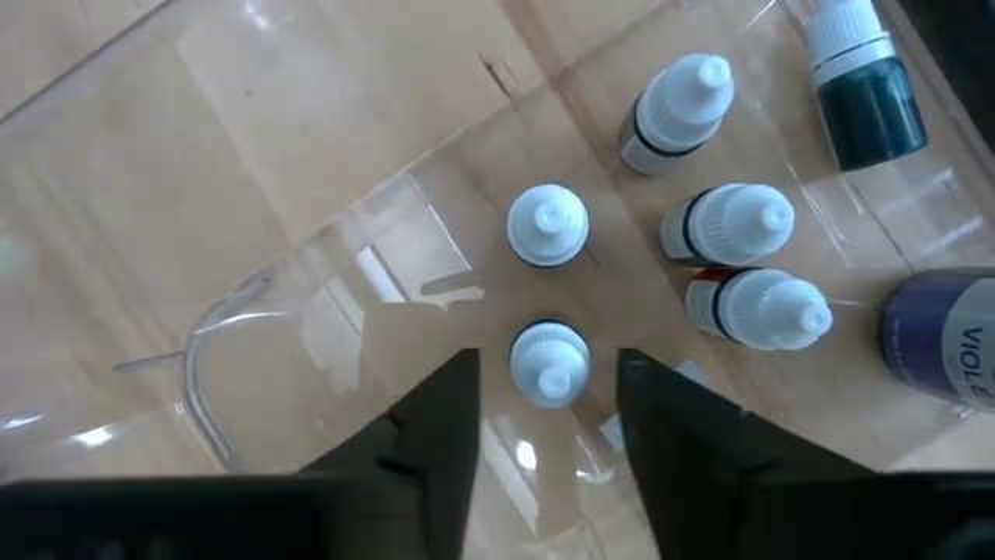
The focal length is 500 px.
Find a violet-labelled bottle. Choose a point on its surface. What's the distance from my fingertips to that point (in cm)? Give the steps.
Where the fingertips would meet: at (549, 367), depth ≈ 10.9 cm
Violet-labelled bottle: at (941, 336), depth ≈ 11.7 cm
Forward = object depth − fingertip depth = 11.7 − 10.9 = 0.8 cm
Right of the fingertips ≈ 9.3 cm
Down from the fingertips ≈ -0.6 cm
Straight-line distance = √(forward² + right² + down²) = √(0.8² + 9.3² + (-0.6)²) = 9.4 cm
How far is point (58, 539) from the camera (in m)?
0.036
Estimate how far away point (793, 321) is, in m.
0.097
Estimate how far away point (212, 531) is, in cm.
3.6
